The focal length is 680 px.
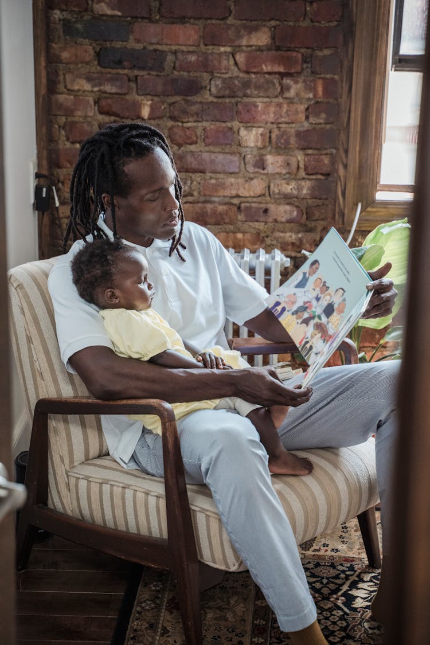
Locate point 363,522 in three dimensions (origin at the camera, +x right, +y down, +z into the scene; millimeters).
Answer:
(399, 538, 1821)

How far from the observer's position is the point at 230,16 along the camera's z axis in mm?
2547

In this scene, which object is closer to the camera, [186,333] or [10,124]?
[186,333]

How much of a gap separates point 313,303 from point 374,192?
4.01 ft

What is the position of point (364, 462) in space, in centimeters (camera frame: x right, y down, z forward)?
(36, 34, 164)

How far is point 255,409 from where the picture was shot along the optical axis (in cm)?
155

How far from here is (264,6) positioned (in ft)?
8.33

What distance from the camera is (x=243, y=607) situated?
5.46ft

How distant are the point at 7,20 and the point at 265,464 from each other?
5.38 feet

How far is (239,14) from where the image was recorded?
8.34 ft

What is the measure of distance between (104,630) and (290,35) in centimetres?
213

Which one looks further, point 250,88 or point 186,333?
point 250,88

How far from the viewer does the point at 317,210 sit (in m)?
2.71

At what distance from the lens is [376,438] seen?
158 cm

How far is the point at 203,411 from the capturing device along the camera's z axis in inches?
60.2

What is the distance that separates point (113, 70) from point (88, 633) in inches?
77.1

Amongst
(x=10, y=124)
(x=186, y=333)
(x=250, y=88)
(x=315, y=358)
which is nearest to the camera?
(x=315, y=358)

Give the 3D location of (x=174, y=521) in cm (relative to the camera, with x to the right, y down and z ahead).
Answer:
(-8, 41, 141)

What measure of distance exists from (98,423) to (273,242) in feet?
4.29

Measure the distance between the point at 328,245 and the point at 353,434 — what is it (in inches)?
18.3

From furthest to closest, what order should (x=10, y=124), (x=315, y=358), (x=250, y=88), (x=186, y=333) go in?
(x=250, y=88) → (x=10, y=124) → (x=186, y=333) → (x=315, y=358)

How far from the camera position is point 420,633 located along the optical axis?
1.45 ft
